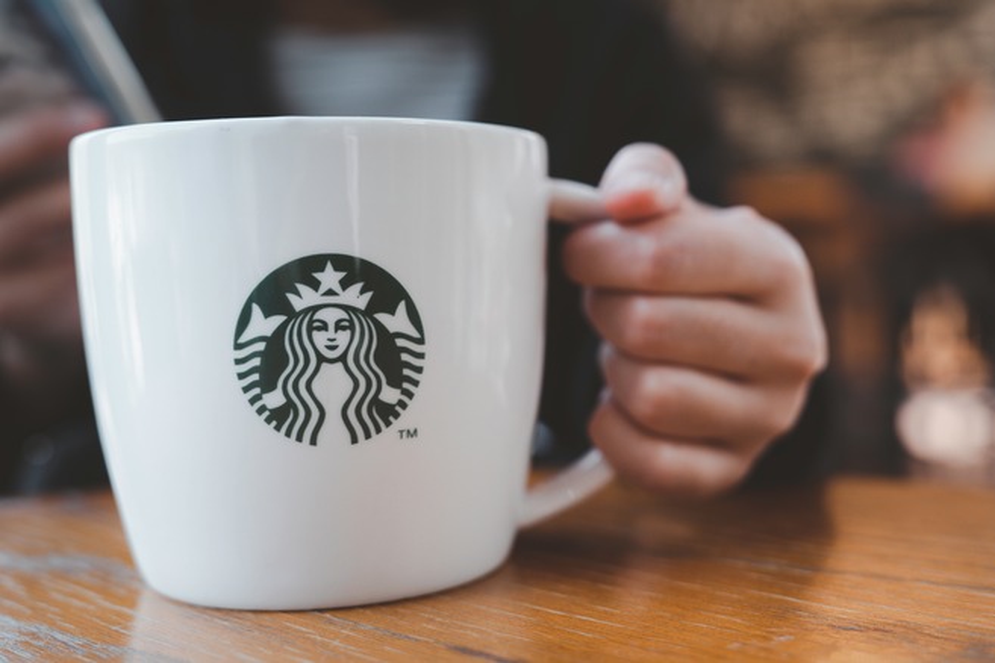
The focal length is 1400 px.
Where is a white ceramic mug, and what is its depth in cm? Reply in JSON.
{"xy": [317, 350], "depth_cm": 25.7}
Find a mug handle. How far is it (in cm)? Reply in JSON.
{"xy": [591, 462], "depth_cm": 33.6}
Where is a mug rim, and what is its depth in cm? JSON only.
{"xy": [306, 120], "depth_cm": 25.4}
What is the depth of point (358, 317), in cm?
25.7
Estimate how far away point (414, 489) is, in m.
0.271
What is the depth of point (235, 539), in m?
0.266
